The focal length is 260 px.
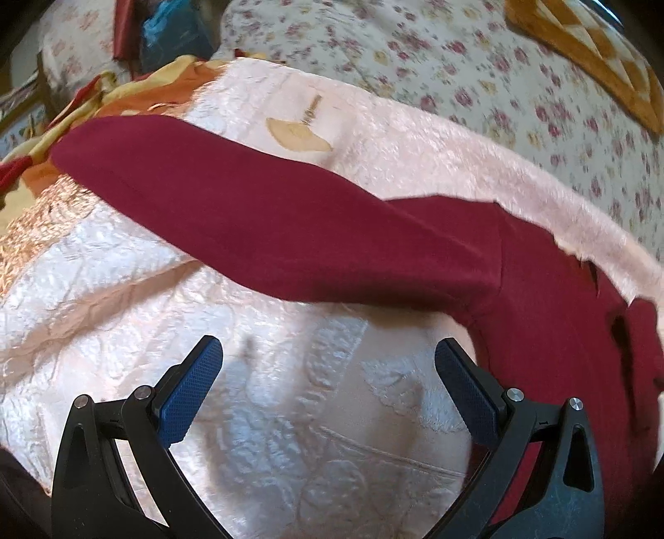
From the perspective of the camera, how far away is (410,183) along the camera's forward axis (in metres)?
0.262

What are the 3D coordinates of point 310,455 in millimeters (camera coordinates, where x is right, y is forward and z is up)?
(-8, 88, -79)

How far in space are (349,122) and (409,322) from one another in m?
0.242

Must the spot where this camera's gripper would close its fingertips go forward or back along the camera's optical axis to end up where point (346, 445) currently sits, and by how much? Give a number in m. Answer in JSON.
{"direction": "back", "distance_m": 0.039}

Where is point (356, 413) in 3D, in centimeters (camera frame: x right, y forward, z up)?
(1.3, 10.2, -6.4)

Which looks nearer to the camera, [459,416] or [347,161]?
[459,416]

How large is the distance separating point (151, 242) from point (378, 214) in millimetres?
153

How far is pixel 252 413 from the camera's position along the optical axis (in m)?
0.103

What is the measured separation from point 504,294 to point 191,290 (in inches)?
8.06

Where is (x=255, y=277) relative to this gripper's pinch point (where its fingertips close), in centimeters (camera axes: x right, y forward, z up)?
(-4.4, 2.0, 3.1)

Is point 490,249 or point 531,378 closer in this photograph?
point 531,378

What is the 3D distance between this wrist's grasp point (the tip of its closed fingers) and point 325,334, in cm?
0.5

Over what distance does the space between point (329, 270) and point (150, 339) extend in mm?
117

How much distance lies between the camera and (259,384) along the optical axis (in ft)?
0.383

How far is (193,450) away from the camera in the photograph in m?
0.083

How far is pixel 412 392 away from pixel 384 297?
0.057 m

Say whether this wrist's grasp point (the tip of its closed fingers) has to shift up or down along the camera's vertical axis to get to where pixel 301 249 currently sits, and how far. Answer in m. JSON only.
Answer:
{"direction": "up", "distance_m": 0.048}

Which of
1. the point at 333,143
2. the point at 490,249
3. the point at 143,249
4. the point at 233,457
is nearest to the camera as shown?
the point at 233,457

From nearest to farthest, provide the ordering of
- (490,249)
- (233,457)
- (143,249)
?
(233,457) → (143,249) → (490,249)

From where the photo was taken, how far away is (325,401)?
106 mm

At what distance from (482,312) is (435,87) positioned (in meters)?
0.328

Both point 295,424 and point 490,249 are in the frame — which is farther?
point 490,249

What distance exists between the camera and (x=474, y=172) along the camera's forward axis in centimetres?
26.7

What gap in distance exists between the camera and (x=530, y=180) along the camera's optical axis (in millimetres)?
236

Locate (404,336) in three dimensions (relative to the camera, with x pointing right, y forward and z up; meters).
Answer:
(0.042, 0.134, -0.036)

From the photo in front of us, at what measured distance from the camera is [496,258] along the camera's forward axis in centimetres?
17.0

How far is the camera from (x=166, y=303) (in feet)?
0.459
